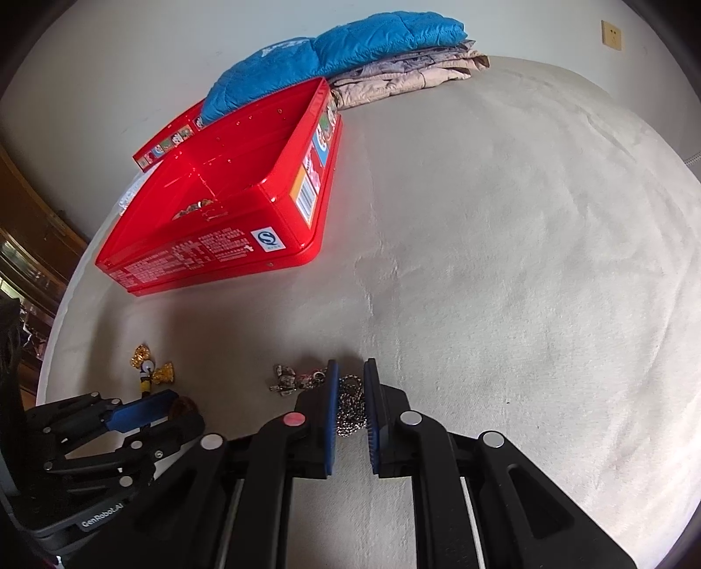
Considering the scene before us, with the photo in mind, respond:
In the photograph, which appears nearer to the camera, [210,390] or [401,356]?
[401,356]

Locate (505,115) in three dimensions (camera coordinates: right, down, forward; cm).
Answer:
(17.3, -20.4, 21.2)

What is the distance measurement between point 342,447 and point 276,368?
58mm

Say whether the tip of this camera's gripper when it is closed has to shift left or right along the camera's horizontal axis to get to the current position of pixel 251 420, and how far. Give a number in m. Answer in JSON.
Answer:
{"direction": "left", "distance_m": 0.056}

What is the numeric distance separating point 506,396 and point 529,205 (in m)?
0.128

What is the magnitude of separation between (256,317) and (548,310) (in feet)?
0.565

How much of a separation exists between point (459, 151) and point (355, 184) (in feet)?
0.319

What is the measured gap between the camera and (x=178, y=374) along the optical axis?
16.3cm

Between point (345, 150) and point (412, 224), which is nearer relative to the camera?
point (412, 224)

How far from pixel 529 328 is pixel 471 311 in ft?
0.108

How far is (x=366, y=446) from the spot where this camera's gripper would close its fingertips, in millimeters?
38

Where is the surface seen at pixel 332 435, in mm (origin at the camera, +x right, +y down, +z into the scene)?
(-5, 42, 75)

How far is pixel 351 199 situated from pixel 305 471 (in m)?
0.182

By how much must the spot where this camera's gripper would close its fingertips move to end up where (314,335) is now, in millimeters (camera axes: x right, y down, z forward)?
(-21, -15, 18)

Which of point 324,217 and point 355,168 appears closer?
point 324,217

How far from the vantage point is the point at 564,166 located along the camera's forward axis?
156 mm

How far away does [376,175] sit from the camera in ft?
0.667

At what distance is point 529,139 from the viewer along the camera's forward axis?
0.600 feet

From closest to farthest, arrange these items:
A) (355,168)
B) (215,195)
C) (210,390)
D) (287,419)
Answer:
(287,419) → (210,390) → (355,168) → (215,195)

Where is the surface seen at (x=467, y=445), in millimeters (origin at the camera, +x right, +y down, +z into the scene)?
(37, 47, 70)

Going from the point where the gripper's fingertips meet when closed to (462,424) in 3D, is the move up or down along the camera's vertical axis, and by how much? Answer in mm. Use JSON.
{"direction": "down", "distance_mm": 20}

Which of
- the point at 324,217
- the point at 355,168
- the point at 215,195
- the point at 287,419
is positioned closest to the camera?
the point at 287,419

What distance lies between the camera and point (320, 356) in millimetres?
140

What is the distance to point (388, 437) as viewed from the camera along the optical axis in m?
0.073

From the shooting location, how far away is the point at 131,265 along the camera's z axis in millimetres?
182

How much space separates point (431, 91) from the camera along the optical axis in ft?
0.912

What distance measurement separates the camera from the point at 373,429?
0.077 metres
